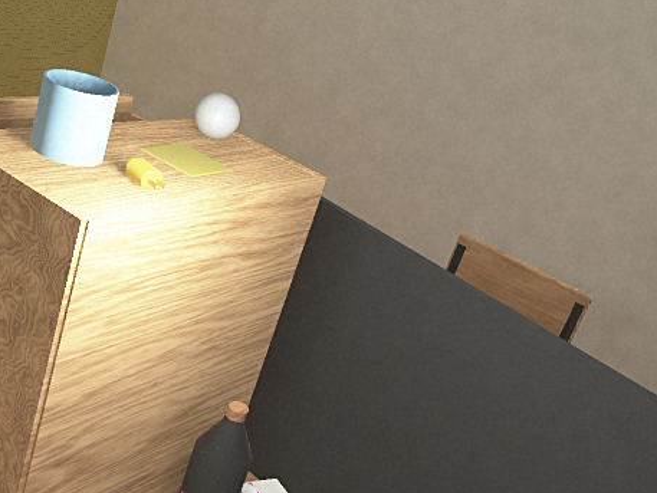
Give me the range from the camera to the surface at x=193, y=329. Report lengths in meters. A rough figure will do. 1.3 m.
Please tell me the depth of the mug at x=74, y=117 as seen from the camera. Report lengths in meters. A rough figure will do. 1.1 m.
hey which is further back, the surface at x=288, y=342 or the surface at x=154, y=315 The surface at x=288, y=342.
More than 1.7 m between the camera and the surface at x=16, y=348? No.
whether the surface at x=305, y=459 is farther from the viewer than the surface at x=109, y=155 Yes.
